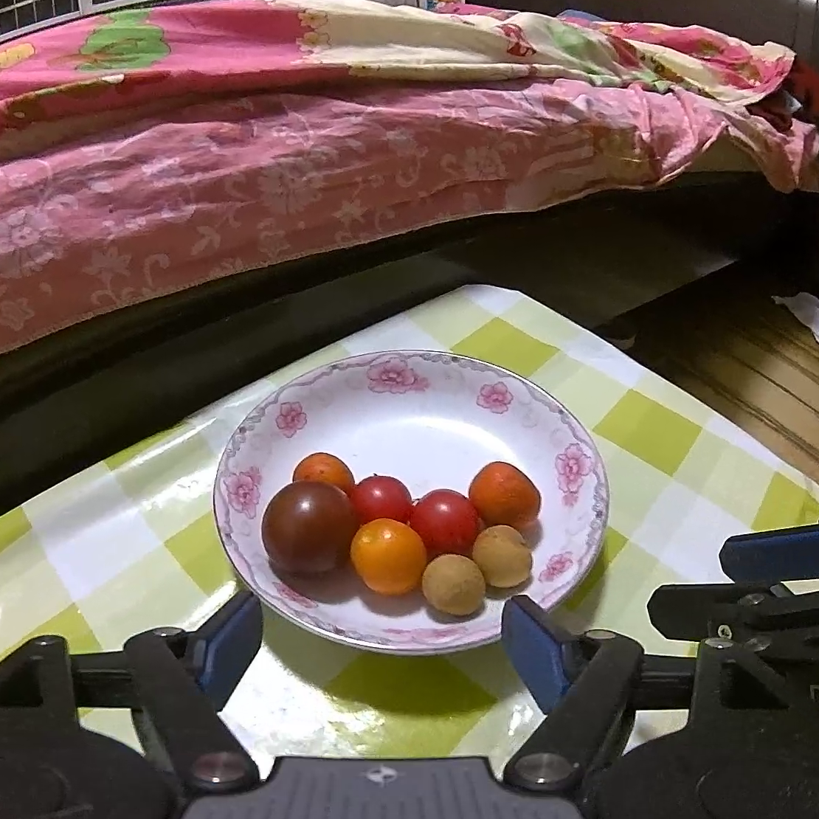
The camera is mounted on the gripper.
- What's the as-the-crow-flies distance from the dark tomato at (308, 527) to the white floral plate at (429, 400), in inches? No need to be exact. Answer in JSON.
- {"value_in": 5}
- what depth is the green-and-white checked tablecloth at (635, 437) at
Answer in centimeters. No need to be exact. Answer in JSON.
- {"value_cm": 31}
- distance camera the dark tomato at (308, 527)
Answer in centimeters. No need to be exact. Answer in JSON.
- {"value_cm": 22}
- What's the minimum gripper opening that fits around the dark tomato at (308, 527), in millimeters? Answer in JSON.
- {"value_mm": 40}
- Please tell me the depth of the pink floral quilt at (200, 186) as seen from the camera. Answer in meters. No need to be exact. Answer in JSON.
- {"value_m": 0.27}
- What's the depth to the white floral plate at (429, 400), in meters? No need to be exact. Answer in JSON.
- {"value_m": 0.31}
